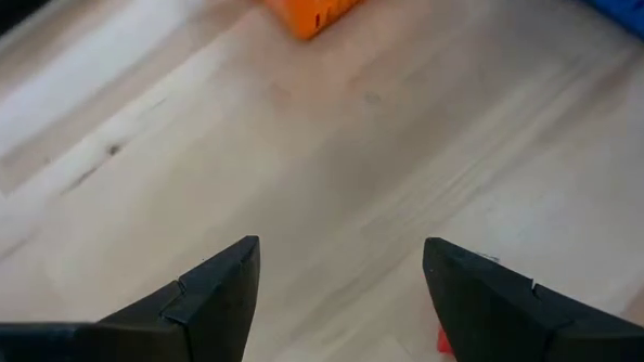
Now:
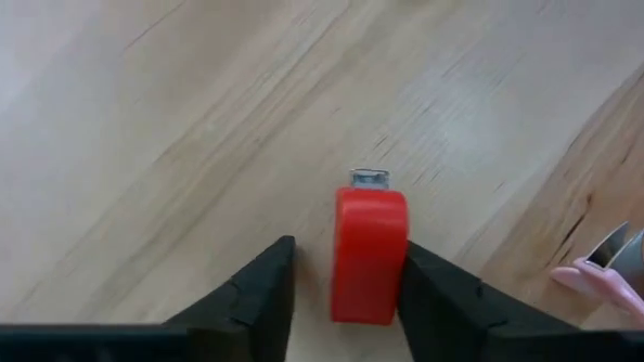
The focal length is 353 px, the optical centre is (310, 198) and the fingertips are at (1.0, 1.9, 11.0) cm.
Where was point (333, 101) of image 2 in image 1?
[486, 202]
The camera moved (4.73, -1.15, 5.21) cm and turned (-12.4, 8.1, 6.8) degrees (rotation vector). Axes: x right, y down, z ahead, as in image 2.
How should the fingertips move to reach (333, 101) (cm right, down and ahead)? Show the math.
In image 1: (486, 202)
Lens distortion: small
With the camera's turn undone = (486, 202) rotated by (12.4, -8.1, -6.8) degrees = (426, 109)
Disparity in x = 426 - 333 = 93 px
Pixels from centre = 426 - 310 = 116 px
Depth = (focal length × move right - pixels from centre × move ahead) / disparity = (353 × 4.73 - 116 × 5.21) / 93 = (1669.69 - 604.36) / 93 = 1065.33 / 93 = 11.5 cm
Right of the camera = (x - centre x) × depth / focal length = (333 - 310) × 11.5 / 353 = 0.7 cm
Down from the camera = (y - centre y) × depth / focal length = (101 - 198) × 11.5 / 353 = -3.2 cm
Offset = (right, down, depth) - fingertips = (0.7, -3.2, 11.5) - (1.0, 1.9, 11.0) = (-0.3, -5.1, 0.5) cm
If I closed now, would that point be between the fingertips? no
